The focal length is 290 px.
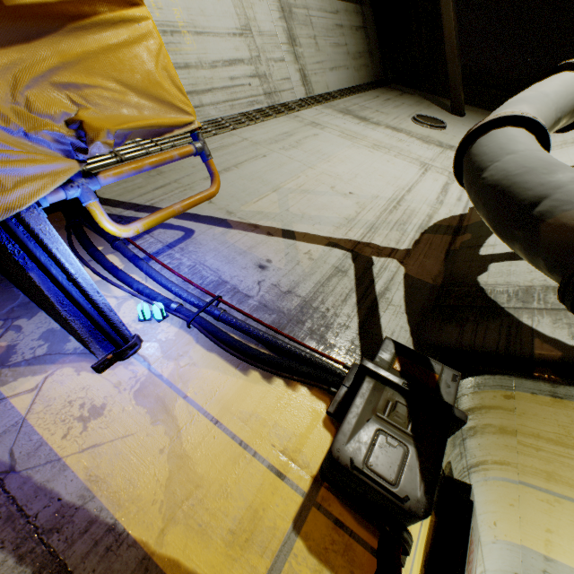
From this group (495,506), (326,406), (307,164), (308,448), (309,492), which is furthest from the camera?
(307,164)

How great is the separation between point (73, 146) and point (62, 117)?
0.55ft

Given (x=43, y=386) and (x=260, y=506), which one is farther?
(x=43, y=386)

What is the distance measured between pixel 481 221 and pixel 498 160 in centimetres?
184

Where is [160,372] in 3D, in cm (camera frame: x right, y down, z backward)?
(-76, 51, -172)

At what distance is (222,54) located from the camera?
485 cm

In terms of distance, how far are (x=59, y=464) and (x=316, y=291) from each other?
186 cm

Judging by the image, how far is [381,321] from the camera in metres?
2.27

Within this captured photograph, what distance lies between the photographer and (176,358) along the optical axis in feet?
5.91

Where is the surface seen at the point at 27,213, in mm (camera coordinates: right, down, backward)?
(-1316, -375, -1454)

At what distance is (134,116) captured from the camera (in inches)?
77.4

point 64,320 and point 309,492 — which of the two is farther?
point 64,320

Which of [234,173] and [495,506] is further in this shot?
[234,173]

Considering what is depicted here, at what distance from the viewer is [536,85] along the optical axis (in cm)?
273

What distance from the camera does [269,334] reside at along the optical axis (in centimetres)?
194

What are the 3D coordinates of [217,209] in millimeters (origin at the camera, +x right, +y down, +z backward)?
(-732, -817, -3023)

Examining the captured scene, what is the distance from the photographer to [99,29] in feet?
5.88

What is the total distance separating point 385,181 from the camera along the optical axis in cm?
416

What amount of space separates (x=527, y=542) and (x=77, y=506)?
12.1ft

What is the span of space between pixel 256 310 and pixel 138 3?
2.27m

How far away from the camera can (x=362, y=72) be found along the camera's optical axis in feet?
29.1

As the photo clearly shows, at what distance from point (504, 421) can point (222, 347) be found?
2.03m

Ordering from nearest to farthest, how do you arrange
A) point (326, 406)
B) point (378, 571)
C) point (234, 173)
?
point (378, 571)
point (326, 406)
point (234, 173)
